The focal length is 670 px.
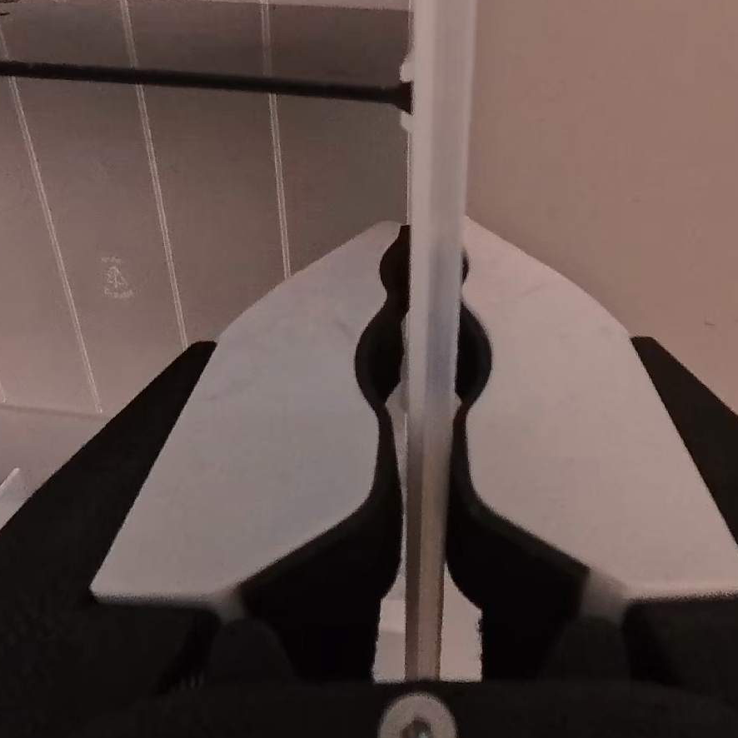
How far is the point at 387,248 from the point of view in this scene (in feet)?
0.38

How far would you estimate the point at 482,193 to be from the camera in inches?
6.48

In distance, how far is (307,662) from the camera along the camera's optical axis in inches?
5.91

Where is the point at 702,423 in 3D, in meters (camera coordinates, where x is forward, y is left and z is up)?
(0.081, -0.041, -0.006)

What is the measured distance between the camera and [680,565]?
0.07m

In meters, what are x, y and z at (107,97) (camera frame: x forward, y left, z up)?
(0.171, 0.066, 0.072)

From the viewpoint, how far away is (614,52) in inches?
5.42

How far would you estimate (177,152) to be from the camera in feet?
0.58

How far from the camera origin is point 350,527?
0.07 meters

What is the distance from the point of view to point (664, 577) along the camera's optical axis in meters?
0.07

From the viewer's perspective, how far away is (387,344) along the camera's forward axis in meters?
0.11
